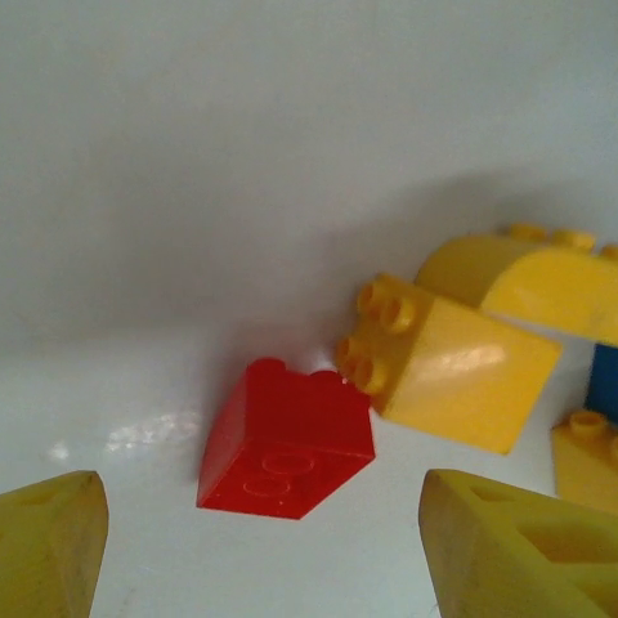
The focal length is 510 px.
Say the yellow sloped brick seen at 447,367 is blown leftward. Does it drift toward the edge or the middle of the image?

the middle

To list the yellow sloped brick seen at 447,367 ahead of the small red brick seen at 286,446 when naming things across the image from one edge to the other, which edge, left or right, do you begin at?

right

